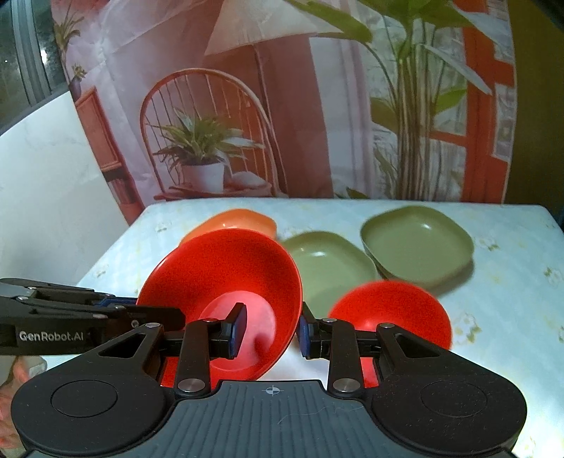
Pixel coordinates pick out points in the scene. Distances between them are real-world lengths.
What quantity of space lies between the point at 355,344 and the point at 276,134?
1.719 feet

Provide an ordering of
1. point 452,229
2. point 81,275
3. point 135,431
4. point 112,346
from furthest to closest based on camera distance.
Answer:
point 81,275 > point 452,229 > point 112,346 > point 135,431

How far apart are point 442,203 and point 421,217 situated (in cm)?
11.9

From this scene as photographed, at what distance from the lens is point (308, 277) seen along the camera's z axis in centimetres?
33.7

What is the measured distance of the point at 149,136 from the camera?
65.0 centimetres

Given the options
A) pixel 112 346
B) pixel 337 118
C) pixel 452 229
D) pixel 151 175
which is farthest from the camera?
pixel 151 175

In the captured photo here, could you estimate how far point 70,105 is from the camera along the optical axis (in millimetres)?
730

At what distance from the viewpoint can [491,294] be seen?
238 millimetres

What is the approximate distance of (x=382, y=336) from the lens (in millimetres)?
79

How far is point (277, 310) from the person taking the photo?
0.163 metres

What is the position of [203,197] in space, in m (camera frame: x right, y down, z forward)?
(-0.190, -0.139, 0.719)

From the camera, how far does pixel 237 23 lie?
0.374m

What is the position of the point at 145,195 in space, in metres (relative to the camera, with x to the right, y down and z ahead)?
(-0.434, -0.174, 0.825)

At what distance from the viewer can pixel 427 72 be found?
31.6 centimetres

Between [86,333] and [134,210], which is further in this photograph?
[134,210]

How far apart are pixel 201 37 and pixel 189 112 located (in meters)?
0.194

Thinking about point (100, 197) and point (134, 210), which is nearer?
point (134, 210)

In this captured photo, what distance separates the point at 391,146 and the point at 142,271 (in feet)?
1.710

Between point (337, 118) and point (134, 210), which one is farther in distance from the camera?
point (134, 210)

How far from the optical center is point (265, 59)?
415 mm

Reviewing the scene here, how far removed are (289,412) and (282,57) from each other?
1.735ft

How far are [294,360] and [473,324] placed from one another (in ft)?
0.682

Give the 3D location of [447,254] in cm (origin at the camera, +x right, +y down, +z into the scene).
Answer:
(24.1, 1.1, 30.1)
